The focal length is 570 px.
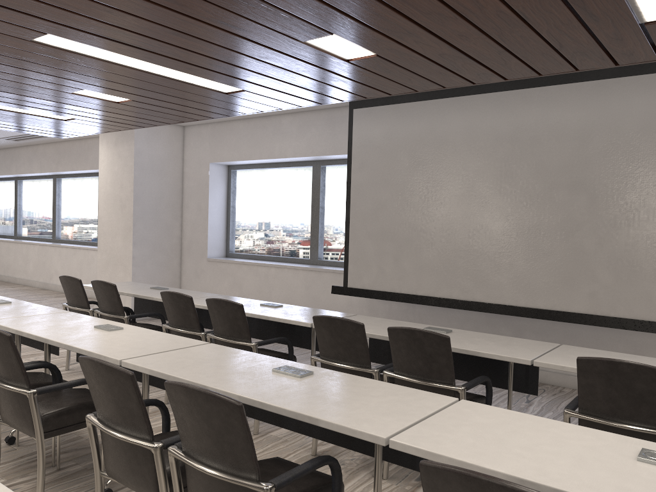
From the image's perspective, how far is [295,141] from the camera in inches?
293

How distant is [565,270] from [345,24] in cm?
308

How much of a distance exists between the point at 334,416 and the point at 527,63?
242 cm

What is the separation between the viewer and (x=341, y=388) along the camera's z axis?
242 centimetres

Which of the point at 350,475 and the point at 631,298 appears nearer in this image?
the point at 350,475

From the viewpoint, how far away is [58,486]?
10.2ft

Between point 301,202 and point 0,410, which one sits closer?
point 0,410

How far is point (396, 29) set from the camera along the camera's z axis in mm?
2836

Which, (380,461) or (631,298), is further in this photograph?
(631,298)

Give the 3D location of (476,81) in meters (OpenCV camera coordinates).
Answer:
(0.99, -1.10, 3.79)

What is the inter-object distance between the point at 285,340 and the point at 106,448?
1896 mm

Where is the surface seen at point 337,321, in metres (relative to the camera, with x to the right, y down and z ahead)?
(0.06, 0.44, 3.34)

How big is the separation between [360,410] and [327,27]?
1.86 meters

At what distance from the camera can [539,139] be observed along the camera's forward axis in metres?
4.93

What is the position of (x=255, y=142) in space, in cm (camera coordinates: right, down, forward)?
(-100, -144, 788)

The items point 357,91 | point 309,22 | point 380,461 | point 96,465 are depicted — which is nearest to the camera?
point 380,461

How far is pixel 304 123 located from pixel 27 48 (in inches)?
168

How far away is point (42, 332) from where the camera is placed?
133 inches

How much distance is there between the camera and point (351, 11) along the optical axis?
103 inches

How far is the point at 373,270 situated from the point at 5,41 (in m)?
3.86

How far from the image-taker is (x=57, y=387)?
2790mm

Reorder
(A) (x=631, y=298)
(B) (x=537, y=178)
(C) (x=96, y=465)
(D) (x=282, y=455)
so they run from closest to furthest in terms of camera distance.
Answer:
(C) (x=96, y=465) → (D) (x=282, y=455) → (A) (x=631, y=298) → (B) (x=537, y=178)

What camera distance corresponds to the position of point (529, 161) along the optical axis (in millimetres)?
4987
